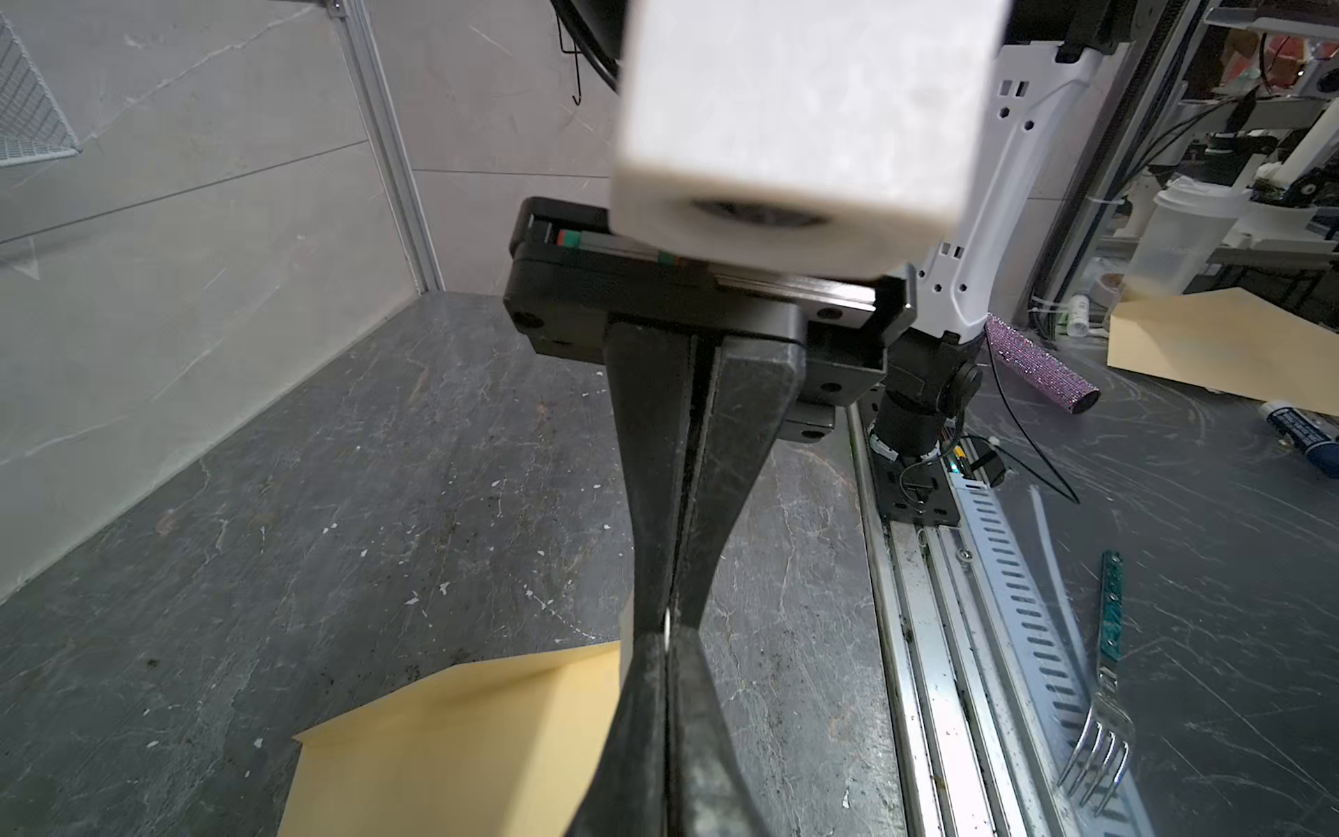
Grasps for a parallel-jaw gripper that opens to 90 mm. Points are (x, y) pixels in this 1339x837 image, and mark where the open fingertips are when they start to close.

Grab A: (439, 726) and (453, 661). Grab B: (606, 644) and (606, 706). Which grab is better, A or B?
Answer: A

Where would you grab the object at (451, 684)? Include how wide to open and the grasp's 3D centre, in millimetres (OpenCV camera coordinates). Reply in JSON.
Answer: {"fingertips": [[469, 654], [489, 716]], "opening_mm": 45, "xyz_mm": [-127, 179, 311]}

